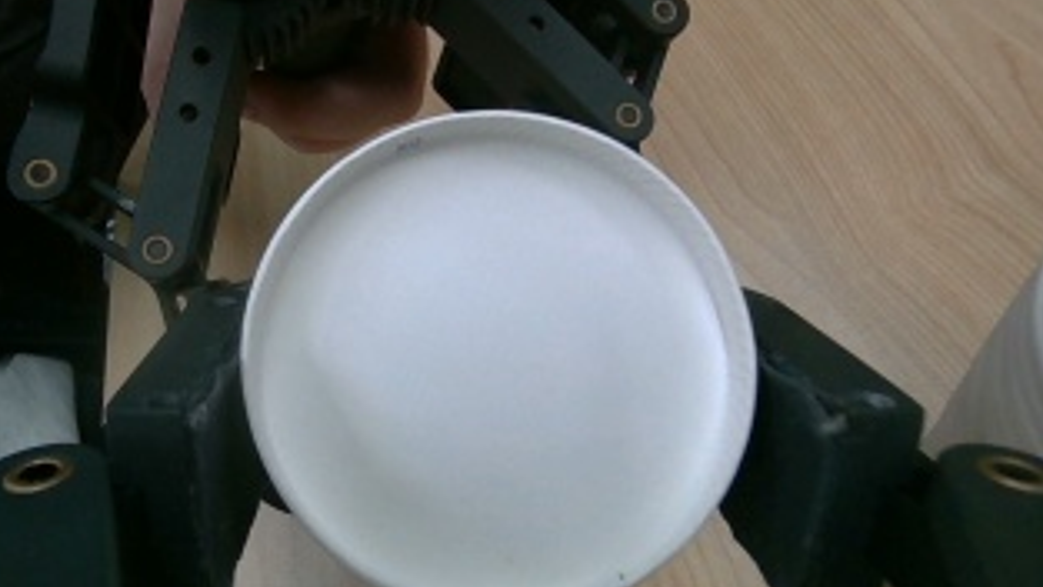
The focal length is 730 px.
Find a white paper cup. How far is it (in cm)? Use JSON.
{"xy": [501, 335], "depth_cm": 8.0}
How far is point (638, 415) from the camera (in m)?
0.078
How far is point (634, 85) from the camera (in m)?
0.146
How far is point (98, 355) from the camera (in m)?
0.377
